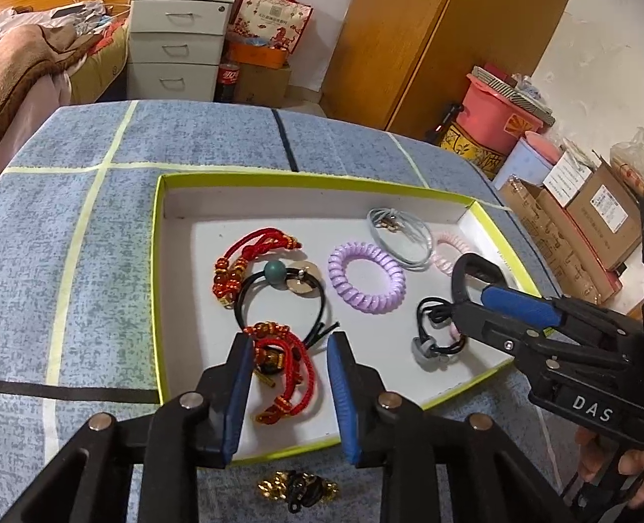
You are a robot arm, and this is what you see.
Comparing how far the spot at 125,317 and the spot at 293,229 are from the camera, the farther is the spot at 293,229.
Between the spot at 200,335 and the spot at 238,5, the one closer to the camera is the spot at 200,335.
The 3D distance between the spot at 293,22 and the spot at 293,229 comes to 1473 mm.
